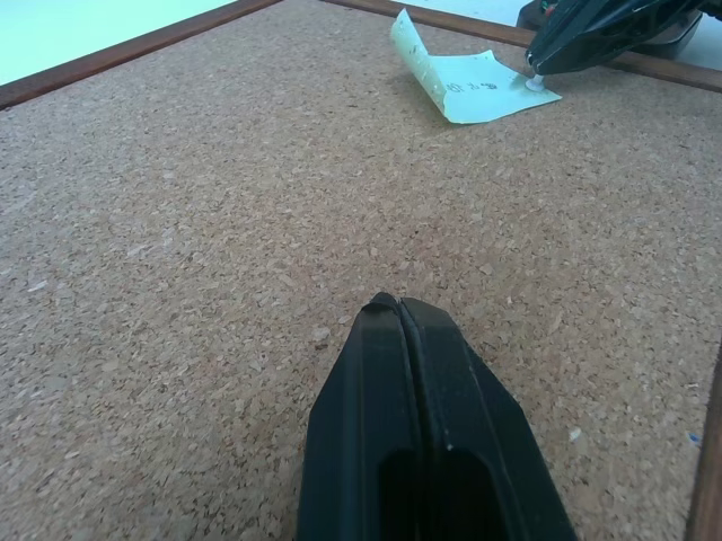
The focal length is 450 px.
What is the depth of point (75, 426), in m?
0.091
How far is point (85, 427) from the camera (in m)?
0.091
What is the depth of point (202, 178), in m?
0.149
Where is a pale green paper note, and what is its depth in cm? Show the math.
Location: (472, 89)
Opposite edges: (391, 35), (512, 113)
Apparent size = √((512 - 391)² + (113 - 35)²) = 144 px
Actual size ≈ 6.1 cm
Depth = focal length · actual size / apparent size = 450 · 6.1 / 144 = 19.1 cm
